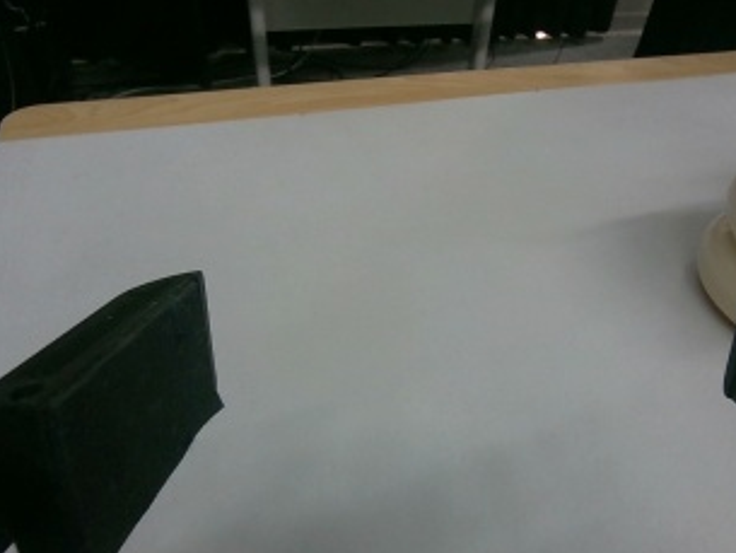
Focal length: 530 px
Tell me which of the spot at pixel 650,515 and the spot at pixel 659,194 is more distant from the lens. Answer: the spot at pixel 659,194
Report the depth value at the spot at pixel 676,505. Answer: 17.2 centimeters
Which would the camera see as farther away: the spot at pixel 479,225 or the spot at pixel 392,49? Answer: the spot at pixel 392,49
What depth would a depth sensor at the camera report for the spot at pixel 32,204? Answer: 29.4 centimeters
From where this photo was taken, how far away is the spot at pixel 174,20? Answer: 152.0 centimeters
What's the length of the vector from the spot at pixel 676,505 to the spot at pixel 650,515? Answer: 1.1 centimeters
